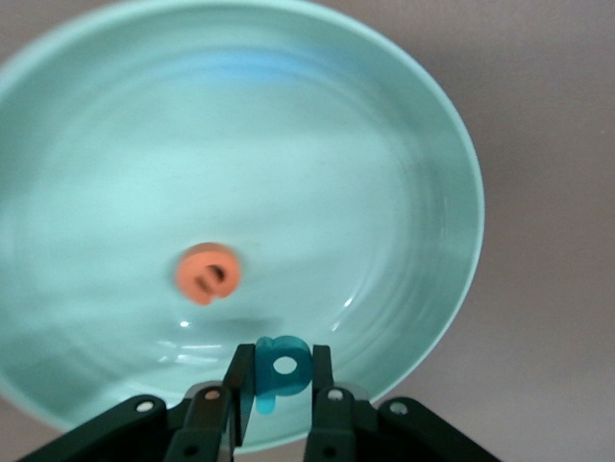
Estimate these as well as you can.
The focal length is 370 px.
<question>Is the plate at column 453, row 192 less than 0.3 meters from the camera?</question>
<answer>Yes.</answer>
<question>Is the point at column 504, row 151 less than 0.3 meters from the camera?</question>
<answer>Yes.</answer>
<question>Is the point at column 237, row 397 less than 0.07 meters from the camera?</question>
<answer>No.</answer>
<question>Is the point at column 368, row 294 less than 0.1 meters from the camera?</question>
<answer>No.</answer>
<question>Is the point at column 569, row 333 less than 0.6 meters from the camera?</question>
<answer>Yes.</answer>
<question>Is the point at column 454, row 267 less than 0.1 meters from the camera?</question>
<answer>No.</answer>
<question>The point at column 500, row 285 is how far from the camera in m? Number only.</question>
<answer>0.215</answer>
<question>0.05 meters — is the point at column 133, row 38 closer than that to the camera?</question>
<answer>No.</answer>
